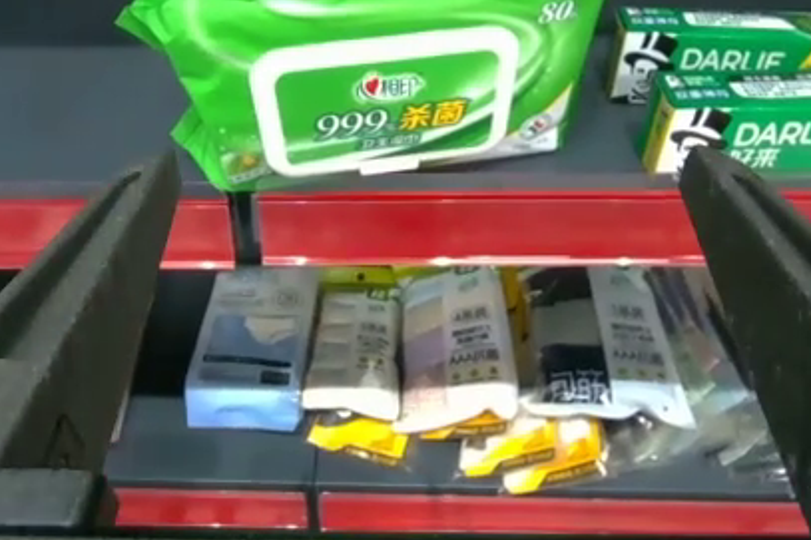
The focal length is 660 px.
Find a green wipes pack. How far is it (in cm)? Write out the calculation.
Location: (375, 58)
Edge pixels: (180, 77), (592, 31)
Size in pixels = √((592 - 180)² + (77 - 31)²) = 415 px
Physical size ≈ 18.9 cm
Depth = focal length · physical size / size in pixels = 660 · 18.9 / 415 = 30.1 cm
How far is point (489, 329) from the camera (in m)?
0.69
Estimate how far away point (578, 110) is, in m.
0.38
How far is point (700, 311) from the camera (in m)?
0.71
